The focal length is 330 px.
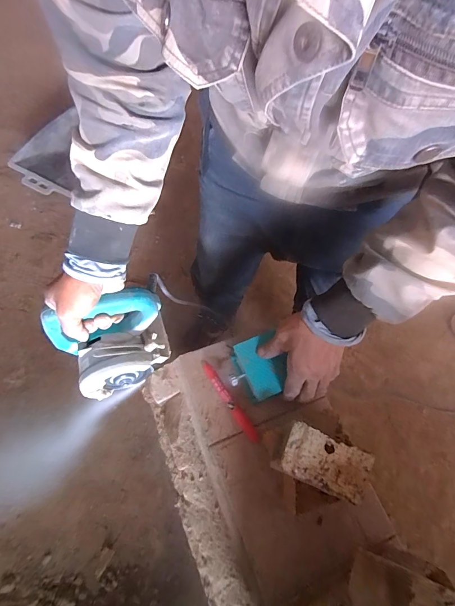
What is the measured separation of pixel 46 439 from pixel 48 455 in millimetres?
50

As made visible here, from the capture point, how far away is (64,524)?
0.985m

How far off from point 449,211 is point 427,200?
0.027 meters

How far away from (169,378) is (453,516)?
1.113 meters

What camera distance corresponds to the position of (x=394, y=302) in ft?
1.177

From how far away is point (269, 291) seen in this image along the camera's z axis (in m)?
1.358

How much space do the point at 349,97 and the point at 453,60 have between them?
5.7 cm

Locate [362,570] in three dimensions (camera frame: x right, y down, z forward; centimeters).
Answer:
(13.2, 26.3, 32.6)

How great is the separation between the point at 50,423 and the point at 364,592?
1040 millimetres

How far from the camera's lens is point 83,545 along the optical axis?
969 mm

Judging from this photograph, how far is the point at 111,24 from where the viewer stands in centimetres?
25.7

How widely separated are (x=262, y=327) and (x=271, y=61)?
117.6 centimetres

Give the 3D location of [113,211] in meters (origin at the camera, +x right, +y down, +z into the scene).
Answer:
(-0.130, -0.105, 0.377)

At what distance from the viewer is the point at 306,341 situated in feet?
1.383

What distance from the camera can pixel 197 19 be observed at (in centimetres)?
20.3

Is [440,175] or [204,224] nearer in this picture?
[440,175]

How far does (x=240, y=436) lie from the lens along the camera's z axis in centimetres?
49.4

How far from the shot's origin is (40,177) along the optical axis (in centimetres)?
142.1

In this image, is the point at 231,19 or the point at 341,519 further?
the point at 341,519

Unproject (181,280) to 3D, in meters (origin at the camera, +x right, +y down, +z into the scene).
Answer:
(-0.194, -0.096, 1.401)

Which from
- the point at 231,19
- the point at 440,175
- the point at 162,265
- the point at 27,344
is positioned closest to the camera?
the point at 231,19

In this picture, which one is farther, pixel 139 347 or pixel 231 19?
pixel 139 347

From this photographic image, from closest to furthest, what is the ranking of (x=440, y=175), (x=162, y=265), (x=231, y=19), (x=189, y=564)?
1. (x=231, y=19)
2. (x=440, y=175)
3. (x=189, y=564)
4. (x=162, y=265)
